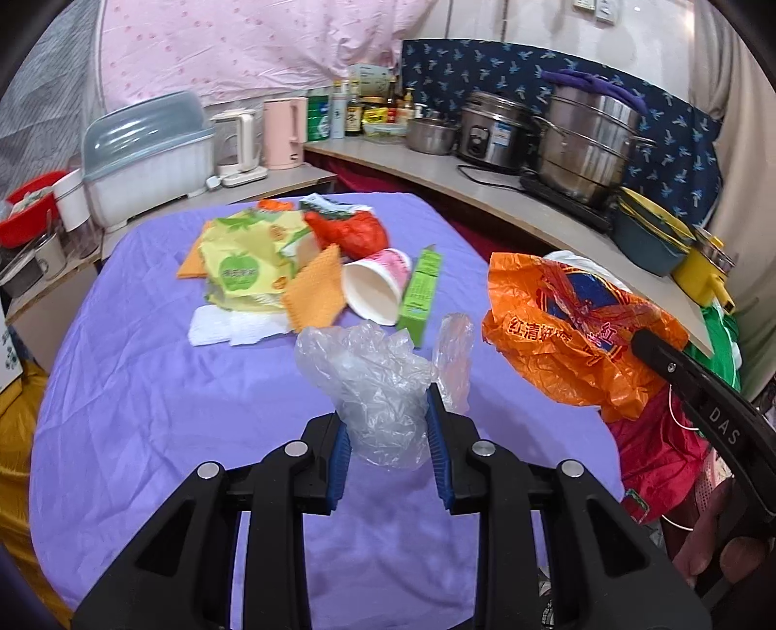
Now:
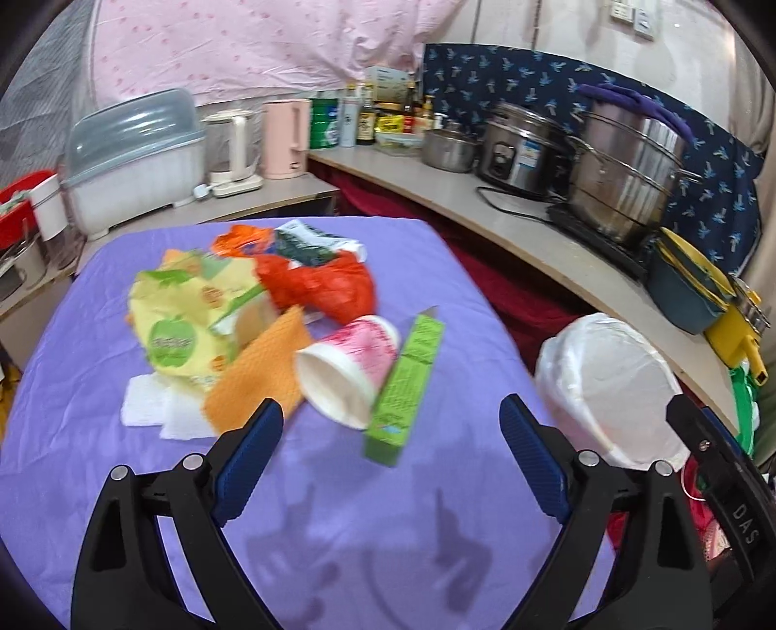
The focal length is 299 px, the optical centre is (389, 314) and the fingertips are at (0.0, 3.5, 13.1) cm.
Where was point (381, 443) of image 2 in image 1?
[410, 319]
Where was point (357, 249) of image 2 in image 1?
[369, 210]
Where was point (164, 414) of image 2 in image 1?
[232, 329]
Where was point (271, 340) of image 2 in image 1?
[321, 263]
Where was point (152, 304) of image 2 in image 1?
[221, 245]
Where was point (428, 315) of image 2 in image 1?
[430, 249]
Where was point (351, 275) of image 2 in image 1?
[371, 223]
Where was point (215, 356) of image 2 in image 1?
[276, 279]
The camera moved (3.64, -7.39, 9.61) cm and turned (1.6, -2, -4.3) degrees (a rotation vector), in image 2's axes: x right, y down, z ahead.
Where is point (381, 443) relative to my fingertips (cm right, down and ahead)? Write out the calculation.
Same point in image 1: (410, 319)
Lens distortion: small
With the camera's turn undone = (410, 319) rotated by (-1.6, 2, 4.3) degrees = (420, 329)
Parallax in y = 329 - 443 = -114 px
Pixels from centre = 329 - 314 = 15 px
Depth = (focal length × move down - pixels from centre × move ahead) / parallax = (299 × (-7.39) - 15 × 9.61) / (-114) = (-2209.61 - 144.15) / (-114) = -2353.76 / (-114) = 20.6 cm
Right of the camera ≈ -0.6 cm
Down from the camera ≈ 9.5 cm
From the fingertips = (right, down, depth) - fingertips = (-0.6, 9.5, 20.6) - (0.0, 3.5, 13.1) = (-0.6, 6.0, 7.5) cm
Between the fingers? no
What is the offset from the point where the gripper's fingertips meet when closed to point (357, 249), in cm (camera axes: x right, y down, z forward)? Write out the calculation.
Same point in image 1: (369, 210)
Lens distortion: small
With the camera's turn undone = (369, 210) rotated by (-1.6, 2, 4.3) degrees = (387, 219)
Parallax in x = 387 - 357 = 30 px
Pixels from centre = 387 - 389 = -2 px
Depth = (focal length × move right - pixels from centre × move ahead) / parallax = (299 × 3.64 - (-2) × 9.61) / 30 = (1088.36 - (-19.22)) / 30 = 1107.58 / 30 = 36.9 cm
Right of the camera ≈ -4.0 cm
Down from the camera ≈ -8.2 cm
From the fingertips = (right, down, depth) - fingertips = (-4.0, -8.2, 36.9) - (0.0, 3.5, 13.1) = (-4.0, -11.7, 23.8) cm
Between the fingers? no
